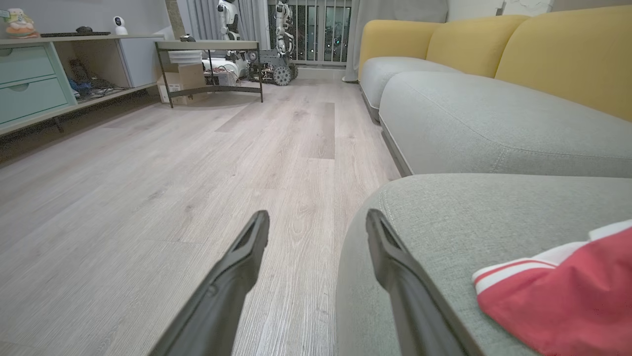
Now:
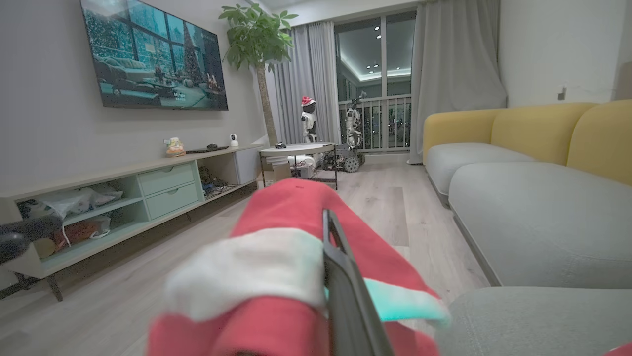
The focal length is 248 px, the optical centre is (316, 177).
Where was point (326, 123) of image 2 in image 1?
[251, 20]
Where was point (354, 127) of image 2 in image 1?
[285, 28]
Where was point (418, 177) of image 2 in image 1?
[352, 95]
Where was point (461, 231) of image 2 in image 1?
[386, 143]
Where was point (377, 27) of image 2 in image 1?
out of view
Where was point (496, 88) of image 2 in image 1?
[438, 0]
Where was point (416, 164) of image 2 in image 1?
[352, 82]
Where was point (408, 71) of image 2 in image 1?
out of view
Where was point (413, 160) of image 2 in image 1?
[349, 78]
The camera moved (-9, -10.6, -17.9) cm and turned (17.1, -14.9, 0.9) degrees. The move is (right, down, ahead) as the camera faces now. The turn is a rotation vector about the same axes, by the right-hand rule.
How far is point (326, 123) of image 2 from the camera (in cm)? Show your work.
Match in image 1: (251, 20)
Lens distortion: small
With the camera's turn undone = (251, 20) rotated by (-17.1, 14.9, -0.9) degrees = (320, 113)
Parallax in y = 113 - 123 = -10 px
Pixels from centre = 113 - 177 = -64 px
Depth = (focal length · move down - pixels from centre · move ahead) / parallax = (248 · (-10.6) - (-64) · (-17.9)) / (-10) = (-2628.8 - 1145.6) / (-10) = -3774.4 / (-10) = 377.4 cm
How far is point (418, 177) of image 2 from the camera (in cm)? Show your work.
Match in image 1: (352, 95)
Lens distortion: small
With the camera's turn undone = (352, 95) rotated by (-17.1, 14.9, -0.9) degrees = (418, 168)
Parallax in y = 168 - 177 = -9 px, too small to triangulate
Depth ≈ 267.2 cm
